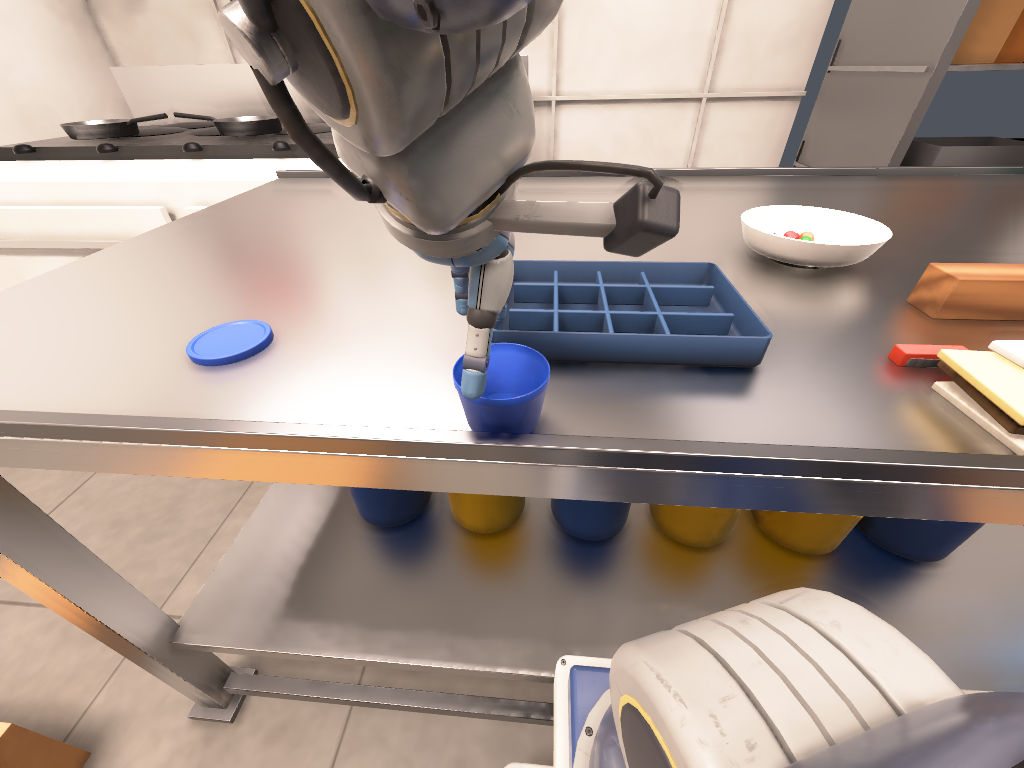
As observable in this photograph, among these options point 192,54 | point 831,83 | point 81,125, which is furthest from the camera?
point 192,54

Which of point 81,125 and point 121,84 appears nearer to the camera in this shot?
point 81,125

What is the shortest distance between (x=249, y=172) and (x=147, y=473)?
5.640 ft

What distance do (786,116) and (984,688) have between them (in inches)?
122.78

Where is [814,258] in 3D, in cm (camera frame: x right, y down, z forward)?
(38.7, -16.1, 52.5)

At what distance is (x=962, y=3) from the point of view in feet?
4.971

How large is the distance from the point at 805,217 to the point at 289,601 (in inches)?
45.12

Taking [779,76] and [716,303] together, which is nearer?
[716,303]

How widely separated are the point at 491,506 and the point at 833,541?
2.290ft

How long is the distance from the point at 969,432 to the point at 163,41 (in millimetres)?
4188

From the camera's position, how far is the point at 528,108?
0.150 meters

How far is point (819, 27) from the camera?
236.8cm

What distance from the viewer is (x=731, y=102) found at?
8.576 feet

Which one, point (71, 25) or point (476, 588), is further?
point (71, 25)

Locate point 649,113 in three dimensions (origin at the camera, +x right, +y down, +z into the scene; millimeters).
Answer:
(900, -1771, 2685)

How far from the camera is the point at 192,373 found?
40.1cm

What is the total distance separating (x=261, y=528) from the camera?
0.946 meters

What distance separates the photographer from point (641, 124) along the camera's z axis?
272.5 cm

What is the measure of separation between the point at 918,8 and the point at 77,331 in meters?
2.918

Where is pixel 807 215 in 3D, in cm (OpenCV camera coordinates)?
(45.7, -26.1, 63.5)

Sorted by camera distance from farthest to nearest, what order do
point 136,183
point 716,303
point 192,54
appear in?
point 192,54, point 136,183, point 716,303

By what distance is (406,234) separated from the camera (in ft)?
0.576

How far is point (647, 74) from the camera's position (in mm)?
2564
